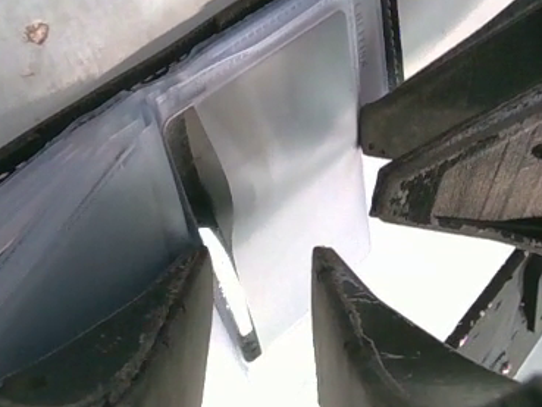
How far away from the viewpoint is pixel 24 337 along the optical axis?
121mm

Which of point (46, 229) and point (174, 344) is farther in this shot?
point (46, 229)

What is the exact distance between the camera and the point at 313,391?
23.7 centimetres

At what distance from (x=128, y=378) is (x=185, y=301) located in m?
0.036

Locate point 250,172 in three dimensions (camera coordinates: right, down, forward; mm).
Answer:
(-5, -8, 155)

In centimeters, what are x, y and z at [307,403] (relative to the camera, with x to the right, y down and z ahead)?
(1.4, 7.4, 23.6)

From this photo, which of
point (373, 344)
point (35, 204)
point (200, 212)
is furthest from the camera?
point (200, 212)

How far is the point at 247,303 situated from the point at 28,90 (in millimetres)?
90

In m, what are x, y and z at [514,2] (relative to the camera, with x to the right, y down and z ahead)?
(0.061, -0.050, 0.156)

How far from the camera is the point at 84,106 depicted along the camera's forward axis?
0.119 metres

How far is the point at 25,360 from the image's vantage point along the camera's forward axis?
12.3cm

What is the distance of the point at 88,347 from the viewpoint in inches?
3.41

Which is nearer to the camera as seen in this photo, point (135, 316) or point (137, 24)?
point (135, 316)

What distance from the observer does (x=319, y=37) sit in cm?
15.5

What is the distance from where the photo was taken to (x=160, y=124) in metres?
0.129

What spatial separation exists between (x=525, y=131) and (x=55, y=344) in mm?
107

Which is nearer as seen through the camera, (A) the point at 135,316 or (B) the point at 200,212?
(A) the point at 135,316

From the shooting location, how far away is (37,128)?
113 mm

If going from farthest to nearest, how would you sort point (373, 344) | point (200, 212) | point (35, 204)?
point (200, 212) > point (35, 204) > point (373, 344)

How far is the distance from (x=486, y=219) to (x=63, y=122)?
0.317ft

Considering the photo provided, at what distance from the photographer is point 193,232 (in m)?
0.147

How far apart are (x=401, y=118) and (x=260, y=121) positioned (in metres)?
0.040

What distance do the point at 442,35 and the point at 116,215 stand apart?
0.425ft
